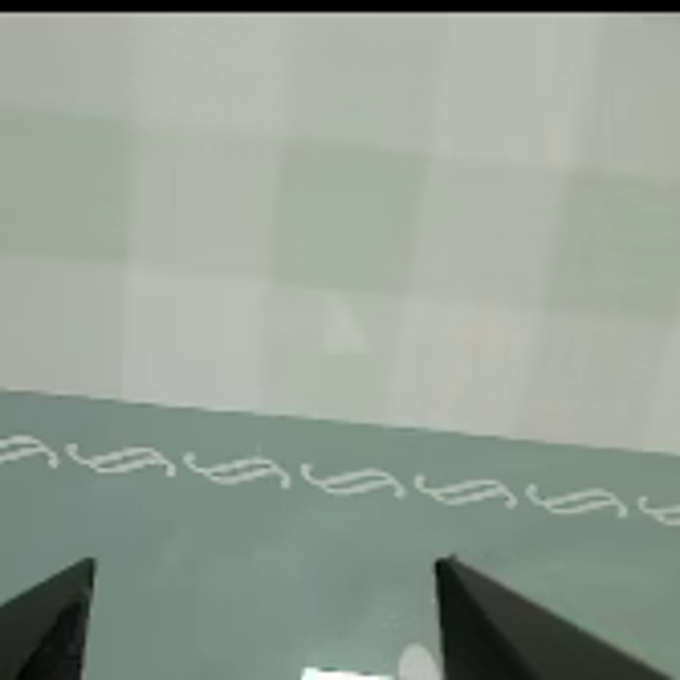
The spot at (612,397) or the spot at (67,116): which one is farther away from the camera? the spot at (612,397)
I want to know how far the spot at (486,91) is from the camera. 270 millimeters
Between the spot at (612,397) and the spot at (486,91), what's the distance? 101 millimeters
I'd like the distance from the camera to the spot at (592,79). 273 millimeters
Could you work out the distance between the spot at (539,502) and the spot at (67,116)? 187 millimeters
